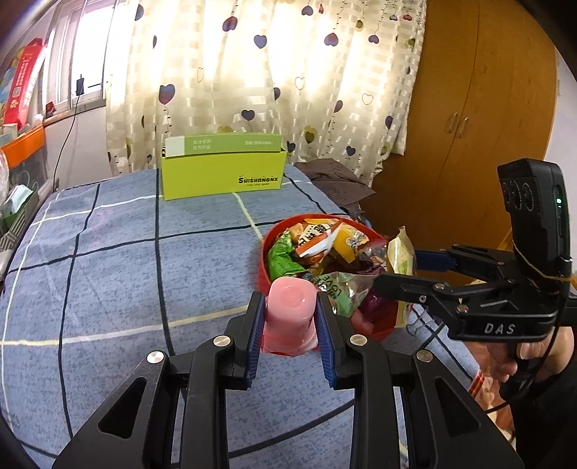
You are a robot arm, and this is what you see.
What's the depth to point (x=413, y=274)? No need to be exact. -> 16 centimetres
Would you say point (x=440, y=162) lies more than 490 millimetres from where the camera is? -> yes
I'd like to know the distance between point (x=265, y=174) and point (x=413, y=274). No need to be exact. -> 40 centimetres
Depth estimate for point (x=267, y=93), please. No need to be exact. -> 62 centimetres
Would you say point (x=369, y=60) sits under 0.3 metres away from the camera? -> no
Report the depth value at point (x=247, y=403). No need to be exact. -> 17 centimetres
